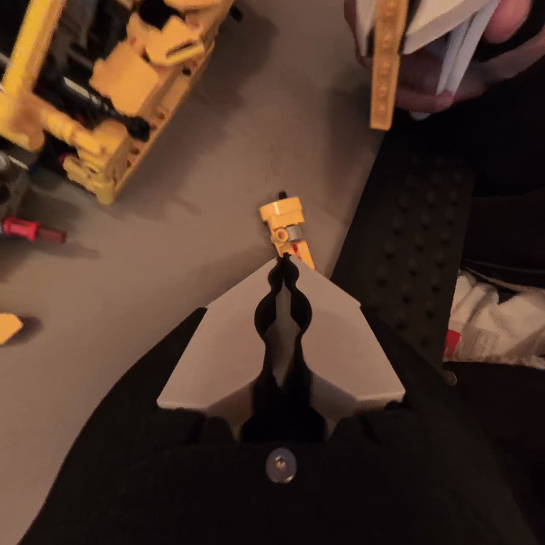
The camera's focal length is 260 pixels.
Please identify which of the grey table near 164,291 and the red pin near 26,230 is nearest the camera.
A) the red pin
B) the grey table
A) the red pin

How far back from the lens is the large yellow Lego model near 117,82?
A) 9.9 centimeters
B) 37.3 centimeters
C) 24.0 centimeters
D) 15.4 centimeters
A) 9.9 centimeters

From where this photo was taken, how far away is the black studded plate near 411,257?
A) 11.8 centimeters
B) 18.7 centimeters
B) 18.7 centimeters

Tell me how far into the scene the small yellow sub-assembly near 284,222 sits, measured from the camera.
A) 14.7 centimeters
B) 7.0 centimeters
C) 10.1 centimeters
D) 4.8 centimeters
A) 14.7 centimeters

